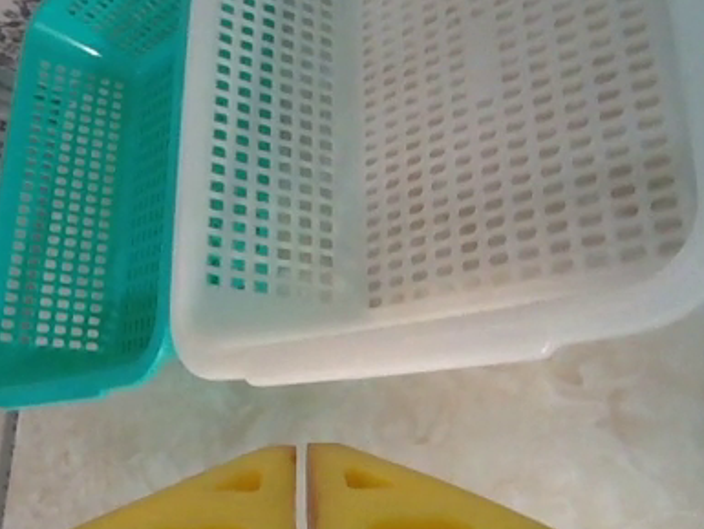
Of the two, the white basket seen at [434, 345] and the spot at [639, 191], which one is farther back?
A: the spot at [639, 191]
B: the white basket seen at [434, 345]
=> A
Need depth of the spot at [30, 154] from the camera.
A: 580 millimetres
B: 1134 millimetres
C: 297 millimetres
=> A
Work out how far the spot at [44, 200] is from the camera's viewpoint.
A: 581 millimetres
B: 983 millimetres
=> A
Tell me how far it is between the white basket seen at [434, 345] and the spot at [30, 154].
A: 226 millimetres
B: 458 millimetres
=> B
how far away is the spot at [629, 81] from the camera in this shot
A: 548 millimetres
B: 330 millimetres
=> B
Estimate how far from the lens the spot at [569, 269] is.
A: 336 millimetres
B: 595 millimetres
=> A
